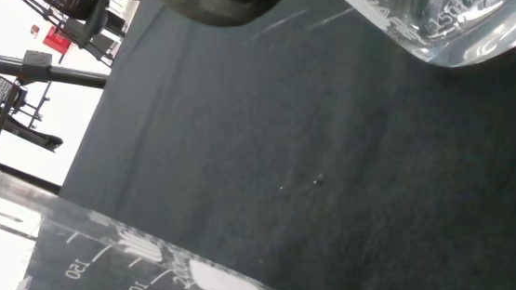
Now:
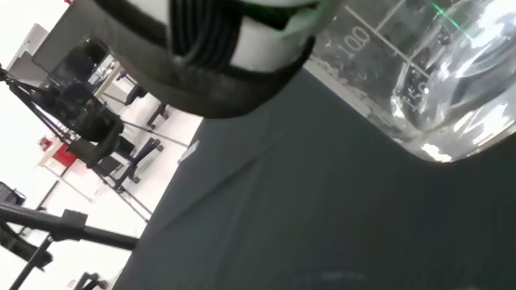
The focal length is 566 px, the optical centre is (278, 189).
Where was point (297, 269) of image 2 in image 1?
[245, 34]
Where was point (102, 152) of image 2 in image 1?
[91, 30]
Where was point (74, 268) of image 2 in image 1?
hidden
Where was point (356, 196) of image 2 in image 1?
out of view
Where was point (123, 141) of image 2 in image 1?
[111, 17]
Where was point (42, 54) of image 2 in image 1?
out of view
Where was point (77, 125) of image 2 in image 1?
[62, 4]
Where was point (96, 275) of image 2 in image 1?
hidden
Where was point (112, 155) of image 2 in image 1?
[102, 32]
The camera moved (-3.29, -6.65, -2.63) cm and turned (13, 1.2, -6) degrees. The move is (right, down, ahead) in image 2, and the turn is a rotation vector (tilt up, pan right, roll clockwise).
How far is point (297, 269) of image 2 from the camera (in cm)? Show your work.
In image 1: (245, 34)
Lens distortion: small
Corrected for the turn = (245, 34) rotated by (-13, -1.2, 6) degrees = (244, 163)
Parallax in y = 163 - 269 = -106 px
Pixels from centre = 163 - 189 = -26 px
Depth = (focal length · move down - pixels from centre · move ahead) / parallax = (566 · (-6.65) - (-26) · (-2.63)) / (-106) = (-3763.9 - 68.38) / (-106) = -3832.28 / (-106) = 36.2 cm
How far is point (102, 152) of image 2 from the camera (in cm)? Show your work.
In image 1: (91, 30)
Lens distortion: small
Corrected for the turn = (91, 30) rotated by (-13, -1.2, 6) degrees = (96, 143)
Parallax in y = 143 - 152 = -9 px, too small to triangulate
Depth ≈ 492.0 cm
